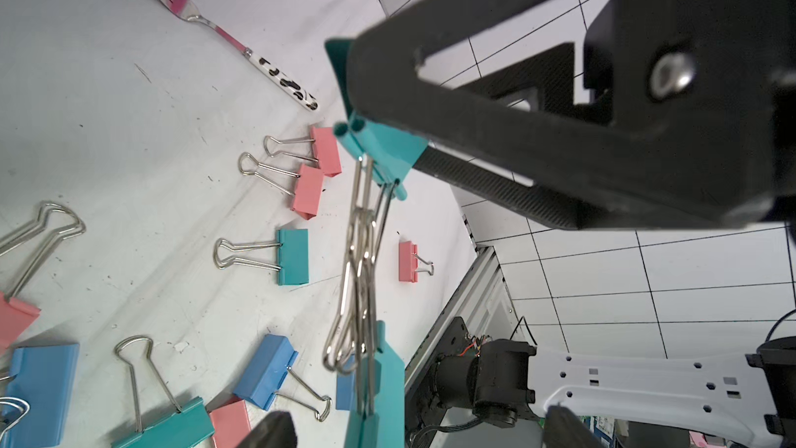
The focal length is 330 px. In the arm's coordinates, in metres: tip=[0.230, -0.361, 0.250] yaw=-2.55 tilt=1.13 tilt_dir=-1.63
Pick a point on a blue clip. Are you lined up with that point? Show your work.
Blue clip: pixel (41, 366)
Going straight down, the gripper lands at: (151, 384)
Gap right in the image ≈ -0.057 m
Gap up in the image ≈ 0.013 m
Image right, in the arm's axes = (cos(yaw), sin(yaw)) = (cos(-2.55), sin(-2.55)) = (-0.830, -0.558)
Image up, in the arm's axes = (-sin(yaw), cos(yaw)) = (0.558, -0.830)
Move = gap right × image right + gap up × image up = -0.057 × (-0.830, -0.558) + 0.013 × (0.558, -0.830) = (0.055, 0.021) m
Goal = tip + move = (0.230, -0.361) + (0.055, 0.021) = (0.285, -0.340) m
Length of the move = √(0.055² + 0.021²) = 0.059 m
Lined up (within 0.02 m)? 0.059 ≥ 0.02, so no
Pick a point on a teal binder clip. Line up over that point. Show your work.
Teal binder clip: pixel (290, 241)
Going straight down, the gripper lands at: (151, 384)
Gap right in the image ≈ 0.082 m
Gap up in the image ≈ 0.113 m
Image right, in the arm's axes = (cos(yaw), sin(yaw)) = (cos(-2.55), sin(-2.55)) = (-0.830, -0.558)
Image up, in the arm's axes = (-sin(yaw), cos(yaw)) = (0.558, -0.830)
Move = gap right × image right + gap up × image up = 0.082 × (-0.830, -0.558) + 0.113 × (0.558, -0.830) = (-0.005, -0.140) m
Goal = tip + move = (0.230, -0.361) + (-0.005, -0.140) = (0.225, -0.501) m
Length of the move = √((-0.005)² + (-0.140)²) = 0.140 m
Already lined up (within 0.02 m)? 0.140 ≥ 0.02, so no
